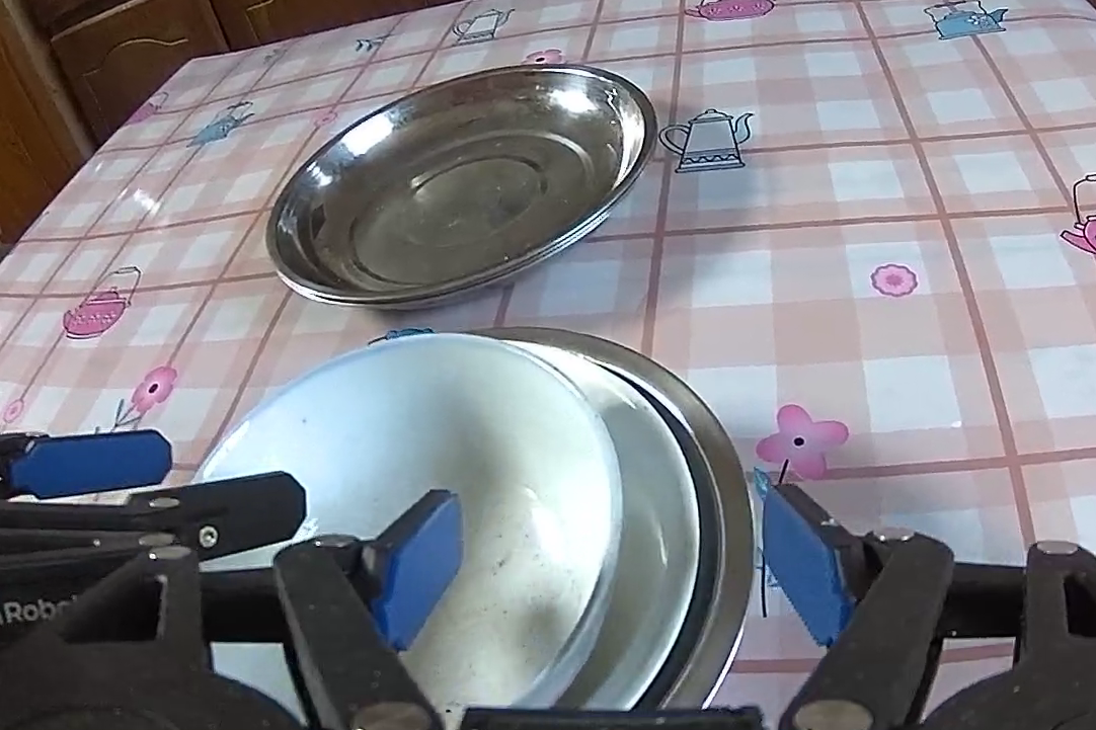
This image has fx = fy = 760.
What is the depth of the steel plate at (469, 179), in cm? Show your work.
Physical span ≈ 20.2 cm
Edges: (273, 260), (652, 108)
Span in pixels = √((652 − 273)² + (260 − 108)²) = 408 px
Depth = focal length × physical span / span in pixels = 760 × 20.2 / 408 = 37.6 cm
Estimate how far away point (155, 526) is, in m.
0.134
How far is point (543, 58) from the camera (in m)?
0.510
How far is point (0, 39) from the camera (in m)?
0.830
